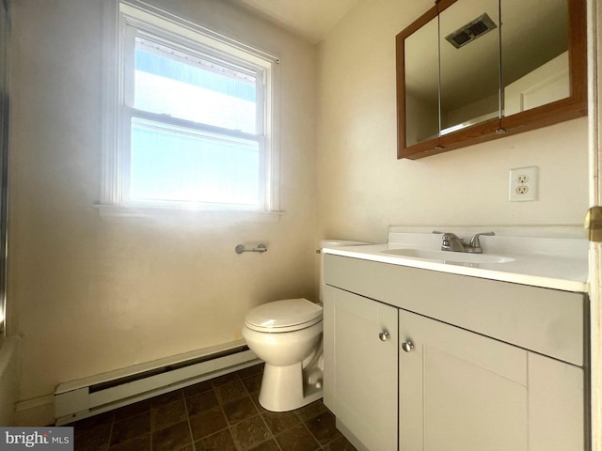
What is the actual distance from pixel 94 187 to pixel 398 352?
1.56 metres

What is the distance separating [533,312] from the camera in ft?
1.59

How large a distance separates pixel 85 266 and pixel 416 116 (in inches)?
71.2

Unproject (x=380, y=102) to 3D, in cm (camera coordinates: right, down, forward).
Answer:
(47, -72, 136)

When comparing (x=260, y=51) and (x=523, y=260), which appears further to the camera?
(x=260, y=51)

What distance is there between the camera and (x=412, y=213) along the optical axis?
1205mm

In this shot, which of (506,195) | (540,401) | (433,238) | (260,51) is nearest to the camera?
(540,401)

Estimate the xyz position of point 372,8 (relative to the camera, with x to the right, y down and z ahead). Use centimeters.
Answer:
(43, -132, 141)

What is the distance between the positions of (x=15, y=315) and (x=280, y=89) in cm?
194

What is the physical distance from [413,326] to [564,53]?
977 millimetres

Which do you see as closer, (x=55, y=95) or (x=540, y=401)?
(x=540, y=401)

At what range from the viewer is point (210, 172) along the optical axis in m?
1.53

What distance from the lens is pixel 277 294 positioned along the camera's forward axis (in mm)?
1699

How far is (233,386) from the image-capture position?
134 cm

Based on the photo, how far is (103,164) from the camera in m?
1.19

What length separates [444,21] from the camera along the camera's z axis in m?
1.01

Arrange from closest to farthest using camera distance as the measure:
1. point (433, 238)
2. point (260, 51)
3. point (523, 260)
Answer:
1. point (523, 260)
2. point (433, 238)
3. point (260, 51)

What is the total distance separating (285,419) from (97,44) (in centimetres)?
211

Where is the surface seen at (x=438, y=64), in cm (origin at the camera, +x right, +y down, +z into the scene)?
(63, -74, 106)

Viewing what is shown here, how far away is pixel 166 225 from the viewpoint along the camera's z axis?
1337 millimetres

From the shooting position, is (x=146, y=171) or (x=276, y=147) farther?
(x=276, y=147)

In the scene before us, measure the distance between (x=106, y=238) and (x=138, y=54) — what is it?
1.07 meters

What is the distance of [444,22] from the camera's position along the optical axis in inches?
39.8
